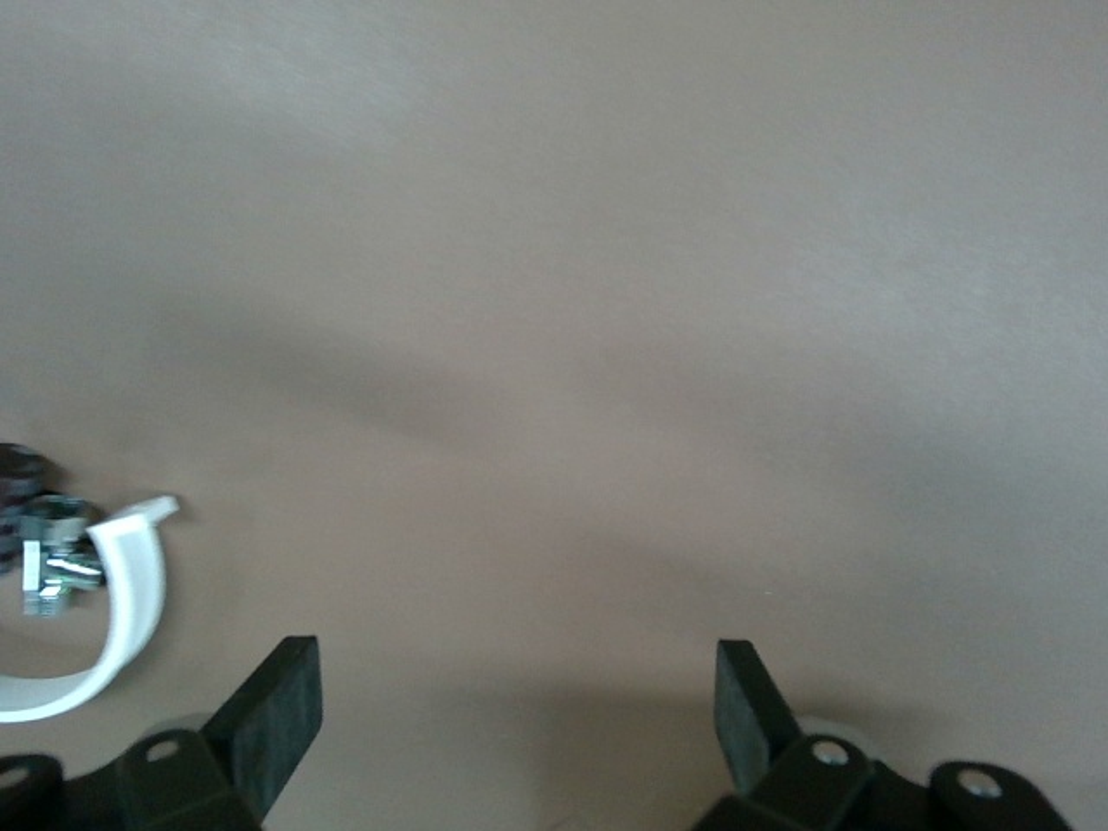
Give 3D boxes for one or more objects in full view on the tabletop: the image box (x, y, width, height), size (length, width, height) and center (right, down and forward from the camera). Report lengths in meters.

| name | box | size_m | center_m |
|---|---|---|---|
| shiny metal object | [21, 495, 83, 121] | [0.058, 0.036, 0.018] | [-0.230, 0.068, 0.320] |

